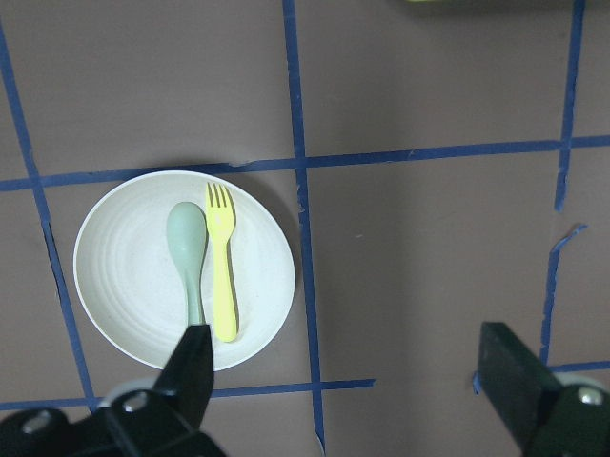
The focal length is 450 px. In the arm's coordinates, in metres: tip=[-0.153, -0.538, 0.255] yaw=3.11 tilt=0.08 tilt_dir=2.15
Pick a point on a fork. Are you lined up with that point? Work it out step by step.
Fork: at (219, 205)
Spot straight below the gripper: (318, 193)
Gap right in the image ≈ -0.090 m
Gap up in the image ≈ -0.006 m
Image right, in the arm's axes = (cos(yaw), sin(yaw)) = (cos(3.11), sin(3.11)) = (-1.000, 0.032)
Image up, in the arm's axes = (-sin(yaw), cos(yaw)) = (-0.032, -1.000)
Move = gap right * image right + gap up * image up = -0.090 * (-1.000, 0.032) + (-0.006) * (-0.032, -1.000) = (0.090, 0.003) m
Goal = tip + move = (-0.153, -0.538) + (0.090, 0.003) = (-0.063, -0.535) m
Length of the move = sqrt(0.090^2 + 0.003^2) = 0.090 m
Lined up (within 0.02 m)? 0.090 >= 0.02, so no
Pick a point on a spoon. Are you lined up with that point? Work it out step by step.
Spoon: at (187, 233)
Spot straight below the gripper: (318, 193)
Gap right in the image ≈ -0.120 m
Gap up in the image ≈ -0.031 m
Image right, in the arm's axes = (cos(yaw), sin(yaw)) = (cos(3.11), sin(3.11)) = (-1.000, 0.032)
Image up, in the arm's axes = (-sin(yaw), cos(yaw)) = (-0.032, -1.000)
Move = gap right * image right + gap up * image up = -0.120 * (-1.000, 0.032) + (-0.031) * (-0.032, -1.000) = (0.121, 0.027) m
Goal = tip + move = (-0.153, -0.538) + (0.121, 0.027) = (-0.032, -0.511) m
Length of the move = sqrt(0.121^2 + 0.027^2) = 0.124 m
Lined up (within 0.02 m)? 0.124 >= 0.02, so no
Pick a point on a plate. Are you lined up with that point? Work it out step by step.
Plate: at (130, 289)
Spot straight below the gripper: (318, 193)
Gap right in the image ≈ -0.185 m
Gap up in the image ≈ -0.091 m
Image right, in the arm's axes = (cos(yaw), sin(yaw)) = (cos(3.11), sin(3.11)) = (-1.000, 0.032)
Image up, in the arm's axes = (-sin(yaw), cos(yaw)) = (-0.032, -1.000)
Move = gap right * image right + gap up * image up = -0.185 * (-1.000, 0.032) + (-0.091) * (-0.032, -1.000) = (0.188, 0.085) m
Goal = tip + move = (-0.153, -0.538) + (0.188, 0.085) = (0.035, -0.453) m
Length of the move = sqrt(0.188^2 + 0.085^2) = 0.206 m
Lined up (within 0.02 m)? 0.206 >= 0.02, so no
